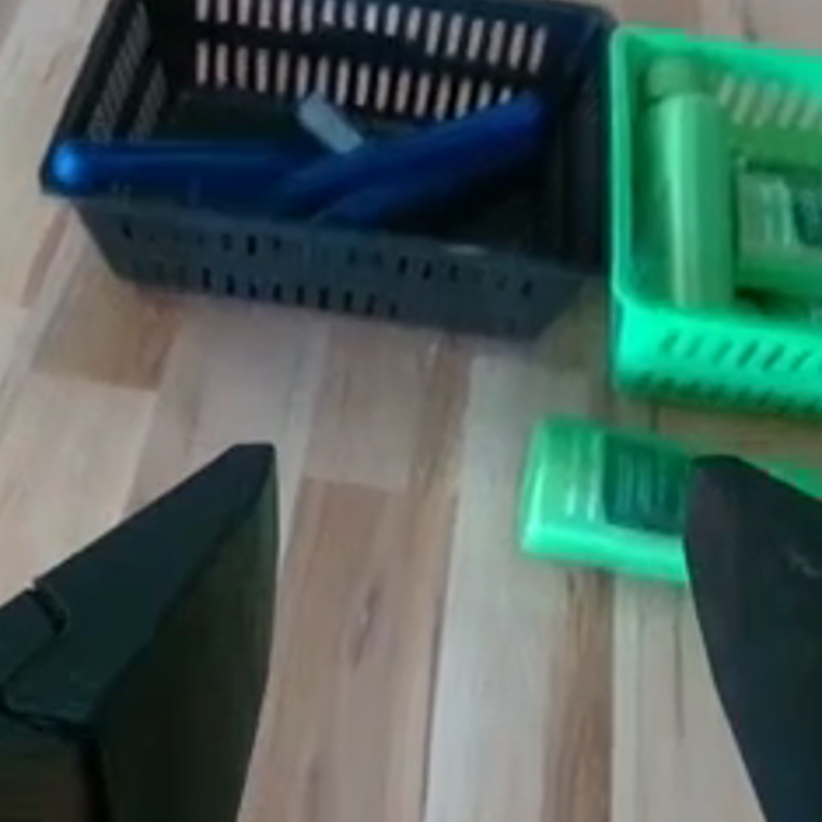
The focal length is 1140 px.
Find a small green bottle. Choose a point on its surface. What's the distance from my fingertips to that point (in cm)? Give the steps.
Where the fingertips would meet: pixel (490, 523), depth ≈ 11.0 cm
Small green bottle: pixel (606, 498), depth ≈ 29.7 cm
Ahead = object depth - fingertip depth = 29.7 - 11.0 = 18.7 cm
Right of the fingertips ≈ 4.8 cm
Down from the fingertips ≈ 2.6 cm
Straight-line distance = √(ahead² + right² + down²) = √(18.7² + 4.8² + 2.6²) = 19.5 cm
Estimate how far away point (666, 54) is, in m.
0.35
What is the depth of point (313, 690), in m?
0.28
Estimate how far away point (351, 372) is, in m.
0.34
